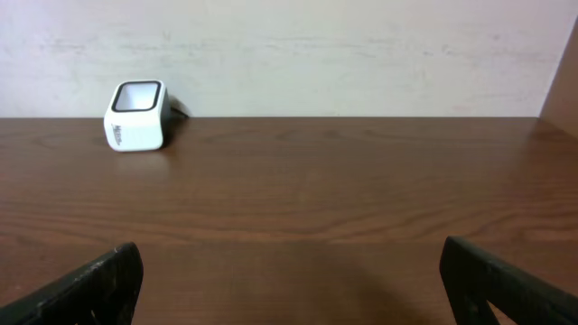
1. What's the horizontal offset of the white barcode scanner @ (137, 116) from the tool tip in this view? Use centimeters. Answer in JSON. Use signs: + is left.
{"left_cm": 23.7}
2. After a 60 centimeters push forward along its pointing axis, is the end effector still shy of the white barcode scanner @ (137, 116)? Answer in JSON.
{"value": false}
